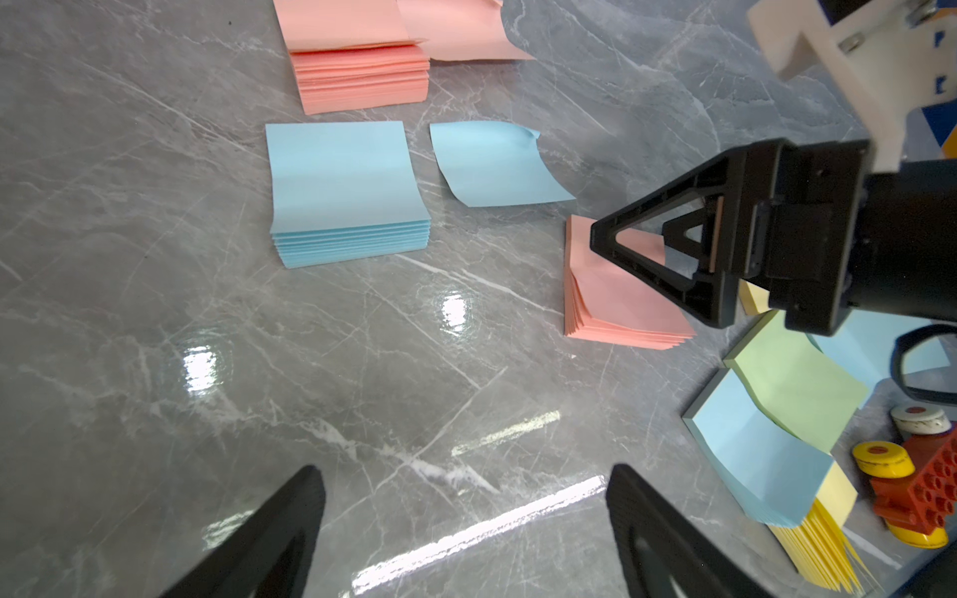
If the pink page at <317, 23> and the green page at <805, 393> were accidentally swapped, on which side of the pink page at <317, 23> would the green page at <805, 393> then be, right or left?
left
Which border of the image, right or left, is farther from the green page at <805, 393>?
left
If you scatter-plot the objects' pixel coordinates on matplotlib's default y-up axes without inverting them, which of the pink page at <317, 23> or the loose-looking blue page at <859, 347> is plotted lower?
the pink page
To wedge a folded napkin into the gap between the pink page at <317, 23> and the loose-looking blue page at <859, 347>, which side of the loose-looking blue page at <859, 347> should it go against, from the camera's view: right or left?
left
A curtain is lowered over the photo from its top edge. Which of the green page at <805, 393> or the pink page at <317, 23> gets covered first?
the pink page
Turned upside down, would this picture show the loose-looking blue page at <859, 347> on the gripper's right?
no
